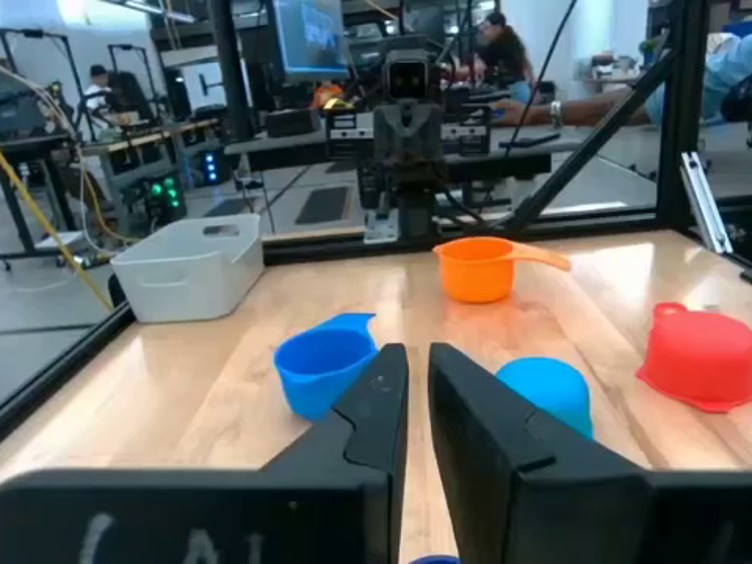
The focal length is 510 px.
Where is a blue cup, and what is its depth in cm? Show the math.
Position in the image: (321, 359)
Endpoints: (283, 388), (375, 344)
Span in pixels = √((375 − 283)² + (388 − 344)²) = 102 px
Actual span ≈ 8.0 cm
Distance = focal length × actual span / span in pixels = 510 × 8.0 / 102 = 40.0 cm
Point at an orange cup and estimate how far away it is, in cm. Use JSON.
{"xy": [488, 251], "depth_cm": 58.7}
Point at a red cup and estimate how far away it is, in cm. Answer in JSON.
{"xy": [701, 367], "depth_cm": 35.1}
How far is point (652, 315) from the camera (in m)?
0.49
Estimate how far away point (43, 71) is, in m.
4.28
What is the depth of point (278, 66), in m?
1.09
